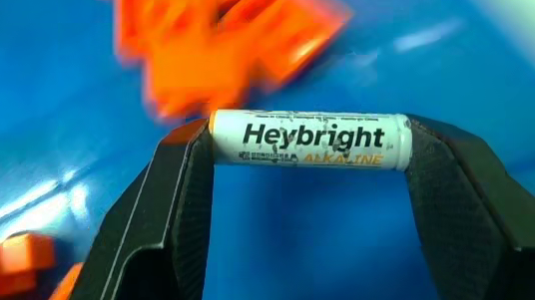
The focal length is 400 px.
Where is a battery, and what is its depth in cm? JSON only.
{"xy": [283, 138], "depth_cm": 9.4}
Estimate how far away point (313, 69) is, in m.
0.144
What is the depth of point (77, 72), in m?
0.142
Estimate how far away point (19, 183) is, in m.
0.127
